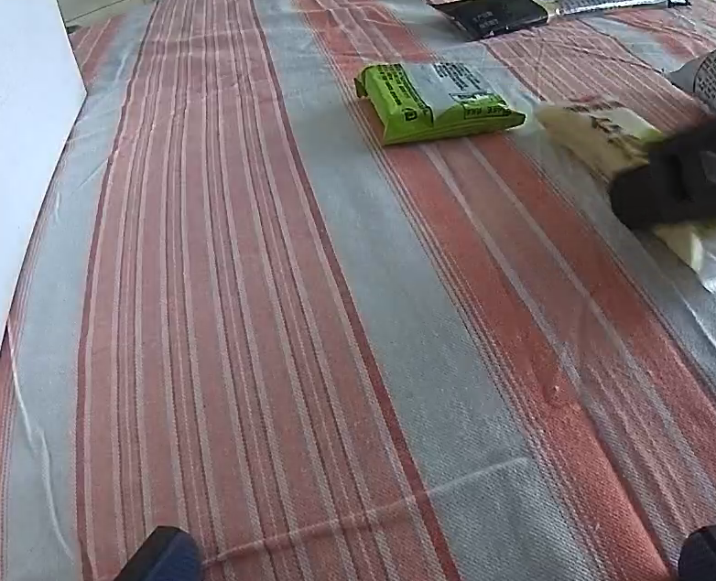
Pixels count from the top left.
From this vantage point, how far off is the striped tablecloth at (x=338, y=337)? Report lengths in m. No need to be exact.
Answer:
0.15 m
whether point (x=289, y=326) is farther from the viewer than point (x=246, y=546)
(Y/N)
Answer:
Y
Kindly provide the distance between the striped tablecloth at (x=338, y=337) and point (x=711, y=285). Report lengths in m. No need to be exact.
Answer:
0.11 m
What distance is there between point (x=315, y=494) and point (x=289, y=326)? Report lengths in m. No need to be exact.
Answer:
0.05 m
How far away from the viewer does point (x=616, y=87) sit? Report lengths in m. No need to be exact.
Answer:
0.24 m
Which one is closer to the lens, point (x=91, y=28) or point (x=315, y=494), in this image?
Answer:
Point (x=315, y=494)
